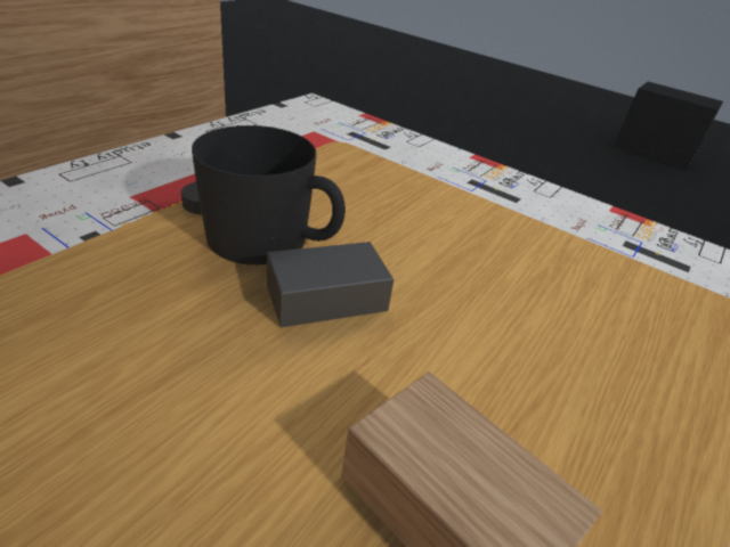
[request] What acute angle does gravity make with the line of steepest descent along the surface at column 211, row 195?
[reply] roughly 4°
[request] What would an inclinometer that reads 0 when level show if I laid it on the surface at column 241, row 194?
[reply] roughly 87°
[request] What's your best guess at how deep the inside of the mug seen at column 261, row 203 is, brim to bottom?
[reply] roughly 7 centimeters
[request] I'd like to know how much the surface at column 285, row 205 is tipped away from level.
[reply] roughly 87°
